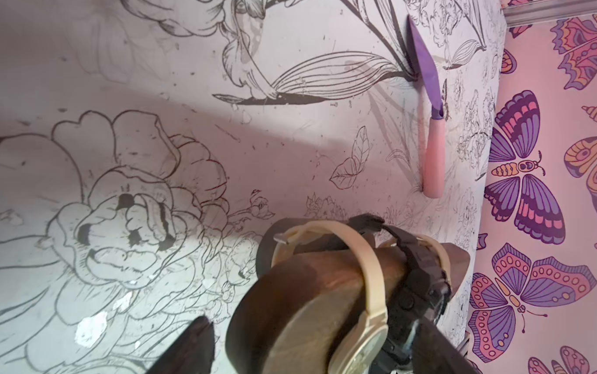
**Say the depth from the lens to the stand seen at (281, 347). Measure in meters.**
0.097

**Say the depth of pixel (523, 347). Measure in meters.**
0.653

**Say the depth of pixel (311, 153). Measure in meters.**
0.224

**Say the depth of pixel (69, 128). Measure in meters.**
0.121

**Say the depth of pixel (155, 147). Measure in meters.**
0.145

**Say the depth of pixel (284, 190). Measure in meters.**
0.210

